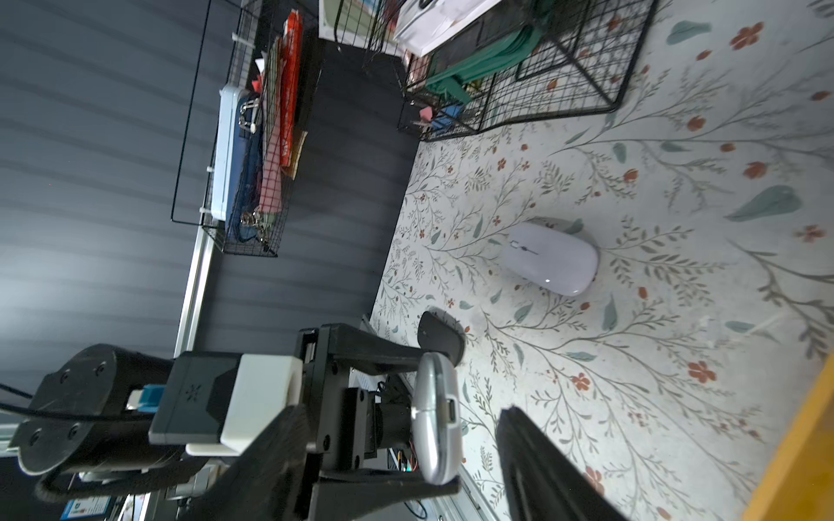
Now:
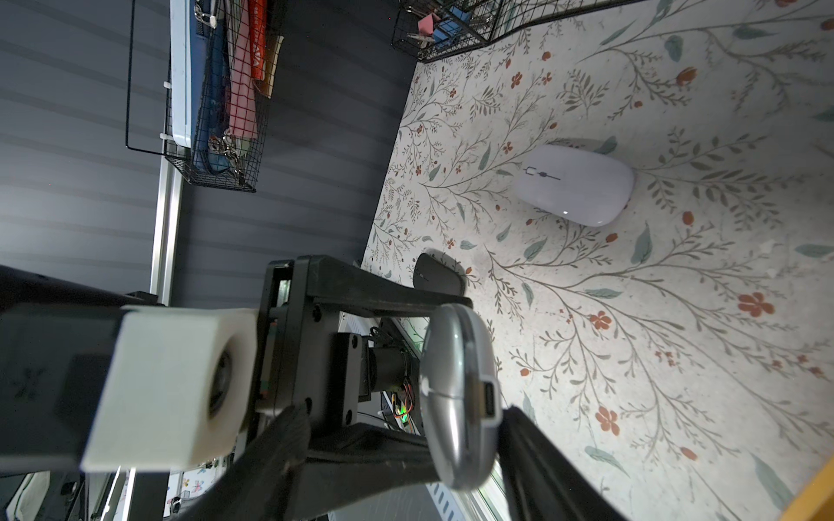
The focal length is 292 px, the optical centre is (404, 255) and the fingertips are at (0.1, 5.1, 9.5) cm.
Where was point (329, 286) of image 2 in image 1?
[344, 346]
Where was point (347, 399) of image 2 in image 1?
[356, 446]
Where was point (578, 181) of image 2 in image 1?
[553, 255]
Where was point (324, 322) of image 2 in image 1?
[339, 377]
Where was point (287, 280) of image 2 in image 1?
[313, 343]
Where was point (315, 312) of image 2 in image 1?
[333, 367]
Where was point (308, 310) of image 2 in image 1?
[328, 365]
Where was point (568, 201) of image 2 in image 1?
[548, 271]
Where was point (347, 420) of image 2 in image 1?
[355, 464]
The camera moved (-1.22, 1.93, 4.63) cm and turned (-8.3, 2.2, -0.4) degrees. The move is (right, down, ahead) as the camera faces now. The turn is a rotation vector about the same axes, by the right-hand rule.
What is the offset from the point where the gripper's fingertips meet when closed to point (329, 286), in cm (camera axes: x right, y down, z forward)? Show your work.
Match in image 1: (344, 346)
Lens distortion: small, but non-square pixels can throw off triangulation
Depth ~ 13.6 cm
Right of the camera = (x - centre x) * depth / focal length = (329 - 404) * 13.6 / 292 = -3.5 cm
Down from the camera = (y - centre y) * depth / focal length = (286 - 255) * 13.6 / 292 = 1.4 cm
From the fingertips = (right, down, depth) - fingertips = (-3.5, 1.4, 13.6) - (0.1, 5.1, 9.5) = (-3.6, -3.7, 4.1) cm
Between the fingers? no
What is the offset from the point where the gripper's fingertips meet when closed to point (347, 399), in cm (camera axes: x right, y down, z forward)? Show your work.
Match in image 1: (356, 446)
Lens distortion: small
With the camera's turn undone = (356, 446) rotated by (8.3, -2.2, 0.4) degrees = (347, 391)
Disparity in y = 391 - 399 = -8 px, too small to triangulate
Depth ~ 16.5 cm
Right of the camera ~ -3.2 cm
Down from the camera ~ 7.6 cm
From the fingertips = (right, down, depth) - fingertips = (-3.2, 7.6, 16.5) - (0.1, 5.1, 9.5) = (-3.3, 2.5, 7.0) cm
Between the fingers? no
